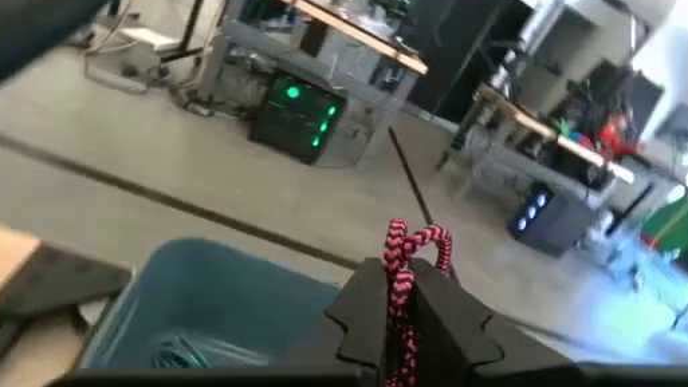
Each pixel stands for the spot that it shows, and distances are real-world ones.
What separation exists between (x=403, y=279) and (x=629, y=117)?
444.9 centimetres

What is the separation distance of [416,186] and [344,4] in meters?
1.47

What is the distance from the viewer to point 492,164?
379.1cm

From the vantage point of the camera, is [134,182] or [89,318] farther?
[134,182]

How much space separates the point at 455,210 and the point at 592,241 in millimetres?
1658

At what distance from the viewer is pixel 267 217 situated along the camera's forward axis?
217.7cm

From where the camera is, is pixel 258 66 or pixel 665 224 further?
pixel 665 224

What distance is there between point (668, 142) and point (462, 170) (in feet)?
5.87

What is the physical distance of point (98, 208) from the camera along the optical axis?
5.579 feet

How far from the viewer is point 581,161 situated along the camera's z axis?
351.8 centimetres

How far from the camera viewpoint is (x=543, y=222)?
349.4cm

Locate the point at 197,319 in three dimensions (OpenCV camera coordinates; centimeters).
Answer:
(-10.3, 8.9, 30.7)

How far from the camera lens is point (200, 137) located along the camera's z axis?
2555 mm

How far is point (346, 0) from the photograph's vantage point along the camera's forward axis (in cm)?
287.2

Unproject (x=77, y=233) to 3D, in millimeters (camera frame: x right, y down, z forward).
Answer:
(-938, 142, 1543)

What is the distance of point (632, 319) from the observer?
3.24 m

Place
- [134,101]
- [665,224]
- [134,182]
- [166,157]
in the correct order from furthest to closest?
[665,224], [134,101], [166,157], [134,182]

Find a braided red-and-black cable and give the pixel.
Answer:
(397,269)
